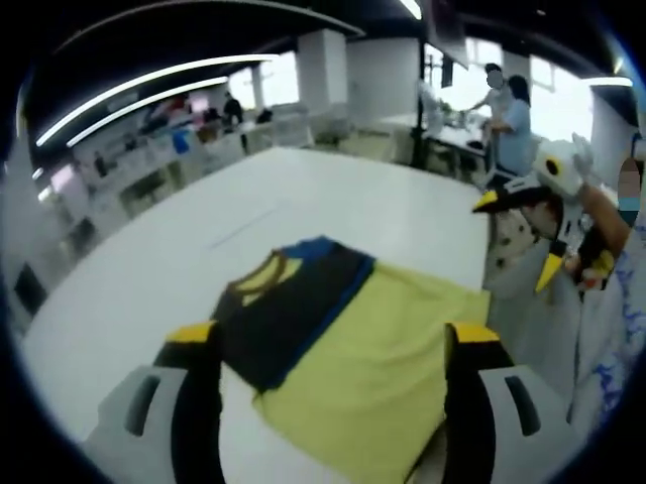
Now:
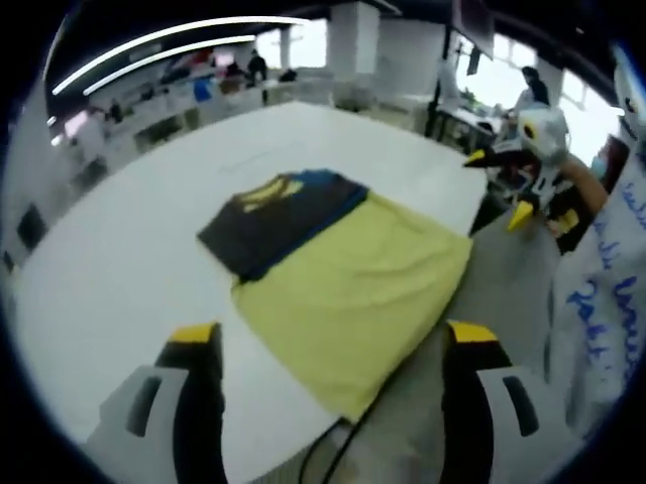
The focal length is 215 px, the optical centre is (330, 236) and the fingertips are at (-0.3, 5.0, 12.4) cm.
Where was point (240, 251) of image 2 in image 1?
[251, 356]
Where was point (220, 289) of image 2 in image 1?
[240, 400]
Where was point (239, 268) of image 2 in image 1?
[255, 377]
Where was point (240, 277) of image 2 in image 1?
[258, 387]
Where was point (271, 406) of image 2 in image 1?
out of view
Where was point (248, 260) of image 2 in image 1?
[262, 366]
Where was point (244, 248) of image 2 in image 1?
[255, 352]
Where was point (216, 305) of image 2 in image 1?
[240, 419]
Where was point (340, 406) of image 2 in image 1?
out of view
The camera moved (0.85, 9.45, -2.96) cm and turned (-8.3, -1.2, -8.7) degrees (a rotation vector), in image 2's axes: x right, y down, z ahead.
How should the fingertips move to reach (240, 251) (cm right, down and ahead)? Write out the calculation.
In image 1: (251, 356)
Lens distortion: too large to triangulate
Depth by eye ≈ 32.1 cm
Right of the camera ≈ -14.2 cm
Down from the camera ≈ 2.4 cm
Offset = (right, down, depth) - fingertips = (-14.2, 2.4, 32.1) - (-0.3, 5.0, 12.4) = (-13.9, -2.6, 19.7) cm
If I closed now, would that point be between the fingertips? no
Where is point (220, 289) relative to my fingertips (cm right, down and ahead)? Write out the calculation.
In image 1: (240, 400)
Lens distortion: too large to triangulate
Depth by eye ≈ 27.8 cm
Right of the camera ≈ -16.0 cm
Down from the camera ≈ 7.8 cm
Offset = (right, down, depth) - fingertips = (-16.0, 7.8, 27.8) - (-0.3, 5.0, 12.4) = (-15.7, 2.8, 15.4) cm
If I closed now, would that point be between the fingertips? no
